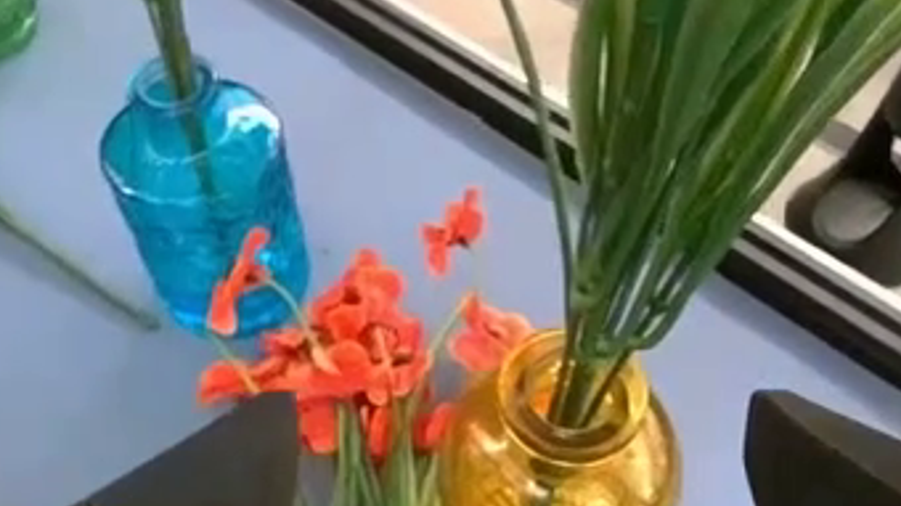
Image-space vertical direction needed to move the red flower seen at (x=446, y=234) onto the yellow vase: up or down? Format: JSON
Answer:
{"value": "down"}
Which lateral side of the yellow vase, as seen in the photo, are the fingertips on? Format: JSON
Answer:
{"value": "left"}
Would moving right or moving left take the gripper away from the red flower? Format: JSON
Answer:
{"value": "right"}
